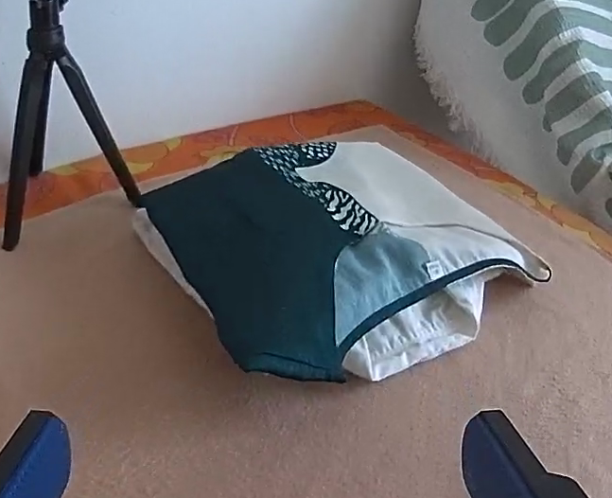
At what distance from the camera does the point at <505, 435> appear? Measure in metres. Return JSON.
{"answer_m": 0.096}
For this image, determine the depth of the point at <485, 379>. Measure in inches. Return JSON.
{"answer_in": 15.2}
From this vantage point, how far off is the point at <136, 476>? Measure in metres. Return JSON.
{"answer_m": 0.289}
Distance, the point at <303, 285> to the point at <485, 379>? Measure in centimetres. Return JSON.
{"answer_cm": 14.6}
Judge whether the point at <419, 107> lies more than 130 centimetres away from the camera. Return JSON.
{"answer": false}
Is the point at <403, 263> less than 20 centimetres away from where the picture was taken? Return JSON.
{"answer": false}
